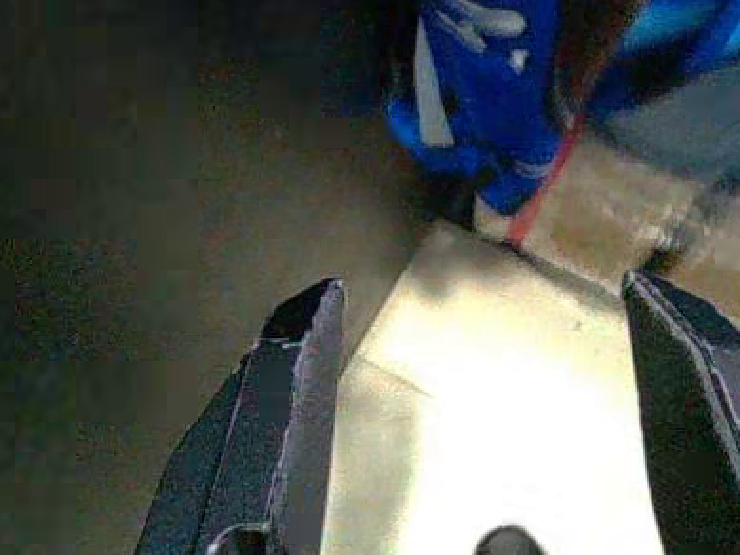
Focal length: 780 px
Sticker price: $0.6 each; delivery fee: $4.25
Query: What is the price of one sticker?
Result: $0.6
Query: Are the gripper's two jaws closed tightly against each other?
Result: No, they are apart.
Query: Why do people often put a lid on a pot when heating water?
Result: A lid traps heat, so the water boils faster.
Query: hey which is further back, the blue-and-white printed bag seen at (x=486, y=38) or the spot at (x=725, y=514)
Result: the blue-and-white printed bag seen at (x=486, y=38)
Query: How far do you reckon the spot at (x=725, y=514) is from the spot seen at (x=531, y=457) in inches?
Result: 25.1 inches
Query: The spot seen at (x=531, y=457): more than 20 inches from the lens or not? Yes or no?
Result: yes
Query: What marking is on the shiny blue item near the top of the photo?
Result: White printed shapes
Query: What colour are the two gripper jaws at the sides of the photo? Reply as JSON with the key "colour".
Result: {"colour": "black"}
